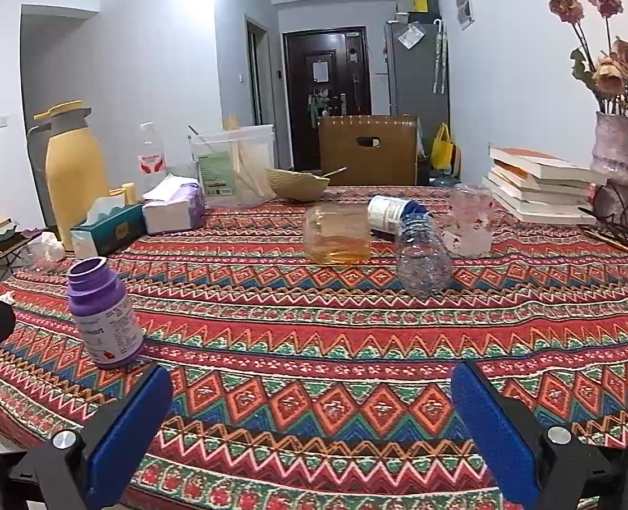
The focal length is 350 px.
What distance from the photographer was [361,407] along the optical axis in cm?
23.4

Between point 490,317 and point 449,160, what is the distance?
266.2cm

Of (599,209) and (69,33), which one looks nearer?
(599,209)

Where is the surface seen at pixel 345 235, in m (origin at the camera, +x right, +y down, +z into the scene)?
(0.039, -0.024, 0.424)

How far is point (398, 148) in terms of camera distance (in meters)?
1.25

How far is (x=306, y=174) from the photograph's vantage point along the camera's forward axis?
26.71 inches

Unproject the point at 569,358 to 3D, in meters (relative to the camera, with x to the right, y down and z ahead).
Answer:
(0.234, 0.092, 0.242)

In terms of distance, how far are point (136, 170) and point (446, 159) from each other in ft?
9.41

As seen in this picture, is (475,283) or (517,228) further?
(517,228)

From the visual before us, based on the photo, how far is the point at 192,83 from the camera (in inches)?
102.76

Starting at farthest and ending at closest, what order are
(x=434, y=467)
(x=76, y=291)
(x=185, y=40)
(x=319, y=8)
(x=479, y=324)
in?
(x=319, y=8) > (x=185, y=40) > (x=479, y=324) > (x=76, y=291) > (x=434, y=467)

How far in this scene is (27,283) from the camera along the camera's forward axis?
18.53 inches

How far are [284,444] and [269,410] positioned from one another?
0.112 feet

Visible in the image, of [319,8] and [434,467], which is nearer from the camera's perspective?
[434,467]

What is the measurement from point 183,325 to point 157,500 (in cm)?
20.5

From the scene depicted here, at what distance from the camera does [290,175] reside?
0.68 m

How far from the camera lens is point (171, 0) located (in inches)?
89.83

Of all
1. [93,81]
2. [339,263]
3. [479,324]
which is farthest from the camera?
[93,81]

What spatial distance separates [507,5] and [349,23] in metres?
3.53

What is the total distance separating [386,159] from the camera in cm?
127.4

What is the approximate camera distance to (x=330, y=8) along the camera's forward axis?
12.978 feet

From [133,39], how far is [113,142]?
42.06 inches

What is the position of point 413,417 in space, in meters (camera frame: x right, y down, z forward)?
(0.072, 0.116, 0.221)
